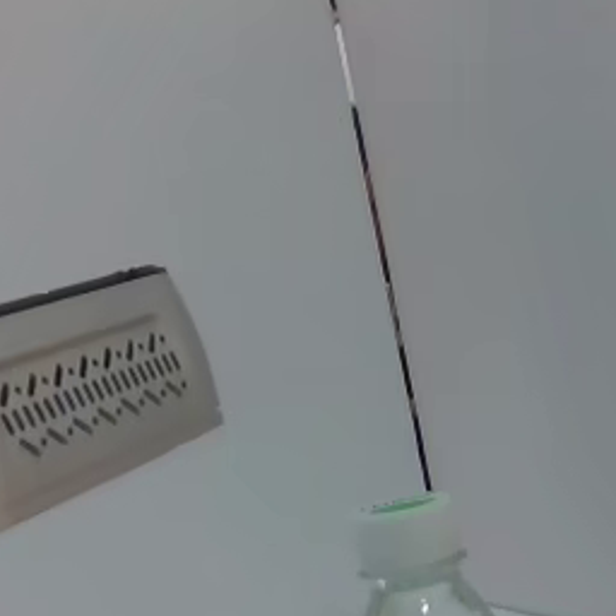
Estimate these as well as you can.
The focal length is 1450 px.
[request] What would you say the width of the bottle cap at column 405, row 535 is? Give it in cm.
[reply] 2.0 cm
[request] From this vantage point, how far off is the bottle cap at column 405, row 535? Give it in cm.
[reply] The bottle cap at column 405, row 535 sits about 42.4 cm away.
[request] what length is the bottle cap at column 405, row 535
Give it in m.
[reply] Looks like 0.030 m.
